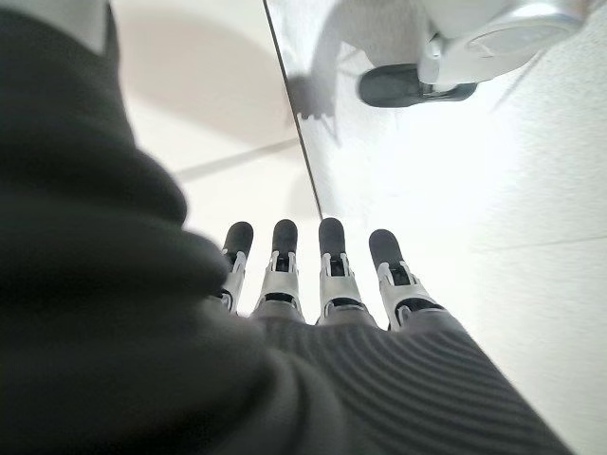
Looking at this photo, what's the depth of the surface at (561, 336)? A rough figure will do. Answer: 56 cm
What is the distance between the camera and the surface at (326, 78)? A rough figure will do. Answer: 52 cm
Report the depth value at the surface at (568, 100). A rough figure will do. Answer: 43 cm
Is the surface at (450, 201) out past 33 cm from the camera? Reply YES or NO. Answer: YES
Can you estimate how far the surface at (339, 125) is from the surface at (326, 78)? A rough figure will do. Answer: 9 cm
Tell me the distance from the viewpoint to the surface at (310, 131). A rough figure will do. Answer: 56 cm
